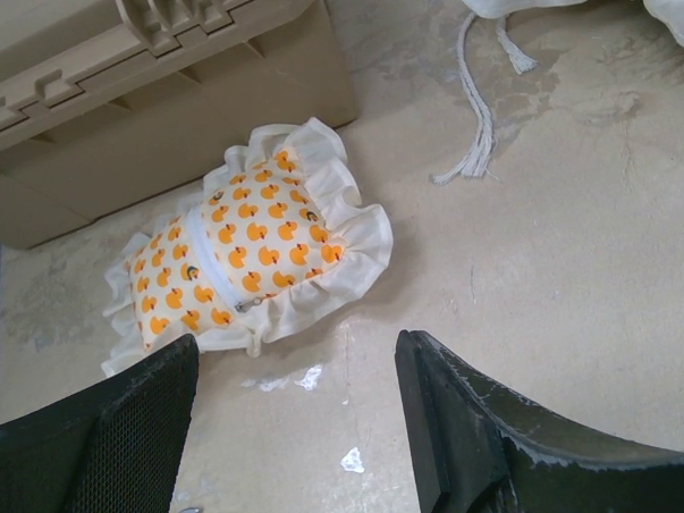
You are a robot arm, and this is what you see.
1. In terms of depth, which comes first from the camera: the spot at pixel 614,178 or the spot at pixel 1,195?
spot at pixel 614,178
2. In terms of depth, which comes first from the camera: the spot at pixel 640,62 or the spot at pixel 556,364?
spot at pixel 556,364
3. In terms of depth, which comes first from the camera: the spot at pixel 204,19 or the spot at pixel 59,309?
spot at pixel 204,19
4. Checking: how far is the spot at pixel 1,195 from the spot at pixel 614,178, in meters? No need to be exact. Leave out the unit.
0.52
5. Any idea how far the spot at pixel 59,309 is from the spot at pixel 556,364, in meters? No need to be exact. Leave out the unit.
0.47
